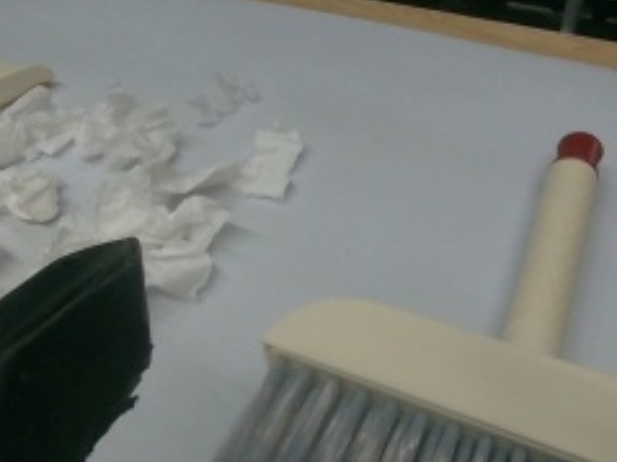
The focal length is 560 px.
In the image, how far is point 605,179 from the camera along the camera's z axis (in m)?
0.266

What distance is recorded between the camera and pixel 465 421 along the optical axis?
6.22 inches

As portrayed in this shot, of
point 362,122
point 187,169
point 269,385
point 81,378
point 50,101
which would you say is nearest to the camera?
point 81,378

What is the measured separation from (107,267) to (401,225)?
184 millimetres

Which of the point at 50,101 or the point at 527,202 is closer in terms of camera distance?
the point at 527,202

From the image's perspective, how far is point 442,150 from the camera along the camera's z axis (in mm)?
294

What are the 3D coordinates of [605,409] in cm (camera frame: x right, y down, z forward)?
(8.5, 5.1, 15.3)

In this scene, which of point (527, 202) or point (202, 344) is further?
point (527, 202)

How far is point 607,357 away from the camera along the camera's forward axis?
0.189m

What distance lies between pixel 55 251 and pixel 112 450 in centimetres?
10.5

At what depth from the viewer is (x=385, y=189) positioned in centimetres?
27.2

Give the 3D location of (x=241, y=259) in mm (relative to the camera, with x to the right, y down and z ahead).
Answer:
(-28, 12, 242)

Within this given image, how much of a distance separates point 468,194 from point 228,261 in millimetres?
117

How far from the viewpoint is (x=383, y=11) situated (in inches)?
20.09

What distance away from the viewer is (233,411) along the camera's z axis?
0.188 meters

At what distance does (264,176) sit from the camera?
284 millimetres

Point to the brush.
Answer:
(551, 396)

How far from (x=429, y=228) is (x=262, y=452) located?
5.03 inches
